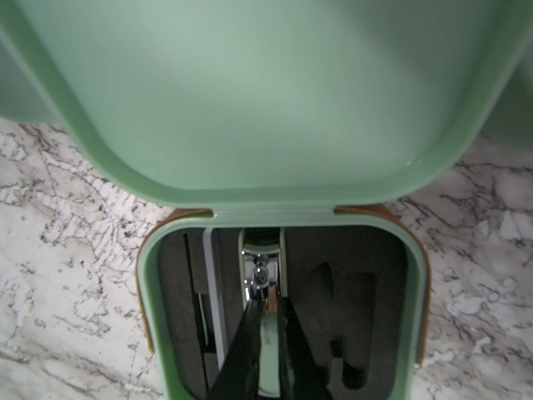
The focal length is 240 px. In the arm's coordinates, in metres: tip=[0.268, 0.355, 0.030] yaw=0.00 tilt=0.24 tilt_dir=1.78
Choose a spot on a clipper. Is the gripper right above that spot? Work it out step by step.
Clipper: at (261, 274)
Where the gripper would land: (272, 313)
Gap right in the picture ≈ -0.004 m
Gap up in the picture ≈ 0.016 m
Picture right, in the arm's axes = (cos(yaw), sin(yaw)) = (cos(0.00), sin(0.00)) = (1.000, 0.000)
Picture up, in the arm's axes = (-sin(yaw), cos(yaw)) = (0.000, 1.000)
Move = gap right * picture right + gap up * picture up = -0.004 * (1.000, 0.000) + 0.016 * (0.000, 1.000) = (-0.004, 0.016) m
Goal = tip + move = (0.268, 0.355) + (-0.004, 0.016) = (0.264, 0.371) m
Distance to move = sqrt((-0.004)^2 + 0.016^2) = 0.016 m
Lined up (within 0.02 m)? 0.016 < 0.02, so yes
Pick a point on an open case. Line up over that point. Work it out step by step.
Open case: at (152, 285)
Where the gripper would land: (272, 313)
Gap right in the picture ≈ -0.047 m
Gap up in the picture ≈ 0.010 m
Picture right, in the arm's axes = (cos(yaw), sin(yaw)) = (cos(0.00), sin(0.00)) = (1.000, 0.000)
Picture up, in the arm's axes = (-sin(yaw), cos(yaw)) = (0.000, 1.000)
Move = gap right * picture right + gap up * picture up = -0.047 * (1.000, 0.000) + 0.010 * (0.000, 1.000) = (-0.047, 0.010) m
Goal = tip + move = (0.268, 0.355) + (-0.047, 0.010) = (0.221, 0.365) m
Distance to move = sqrt((-0.047)^2 + 0.010^2) = 0.048 m
Lined up before moving (within 0.02 m)? 0.048 >= 0.02, so no
